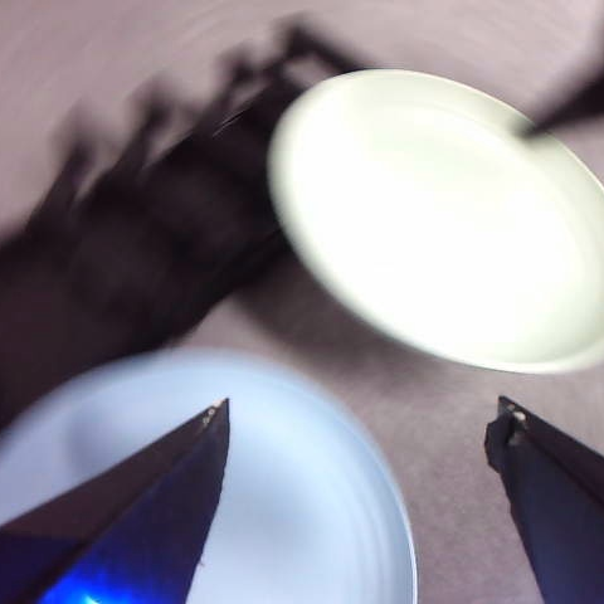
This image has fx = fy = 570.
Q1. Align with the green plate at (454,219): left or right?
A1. right

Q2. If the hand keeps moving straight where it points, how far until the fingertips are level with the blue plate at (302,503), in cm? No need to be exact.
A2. 13 cm

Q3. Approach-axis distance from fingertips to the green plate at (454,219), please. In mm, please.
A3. 224 mm

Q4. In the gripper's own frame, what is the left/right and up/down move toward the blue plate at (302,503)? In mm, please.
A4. left 31 mm, down 130 mm

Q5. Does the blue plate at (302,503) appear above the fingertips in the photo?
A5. no

